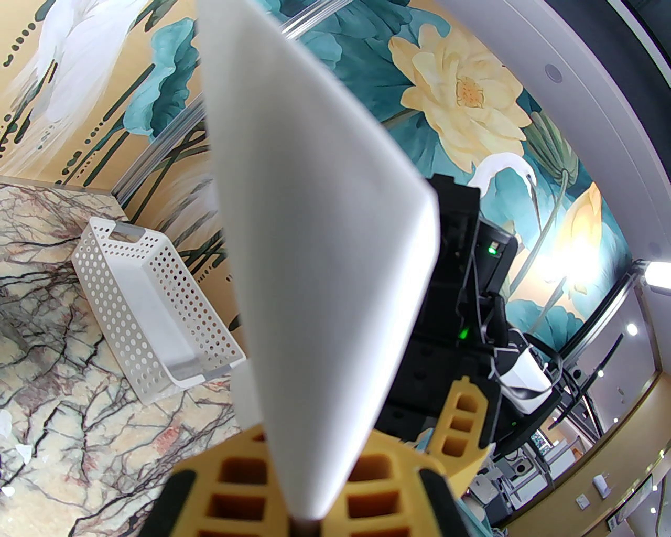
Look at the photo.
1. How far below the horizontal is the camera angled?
~6°
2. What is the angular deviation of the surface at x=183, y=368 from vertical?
~88°
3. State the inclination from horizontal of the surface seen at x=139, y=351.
~85°
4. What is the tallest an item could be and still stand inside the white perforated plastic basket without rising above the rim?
~8.0 cm
